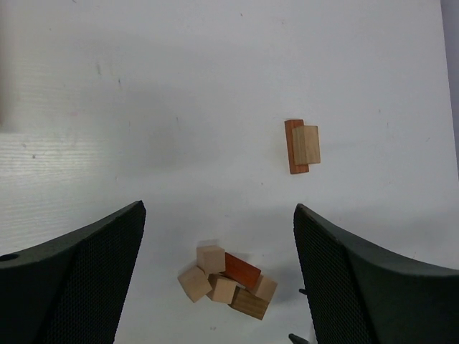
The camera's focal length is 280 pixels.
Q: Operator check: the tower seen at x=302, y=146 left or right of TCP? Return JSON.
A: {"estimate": "right"}
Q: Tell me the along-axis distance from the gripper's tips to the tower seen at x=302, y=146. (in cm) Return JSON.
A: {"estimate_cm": 23.4}
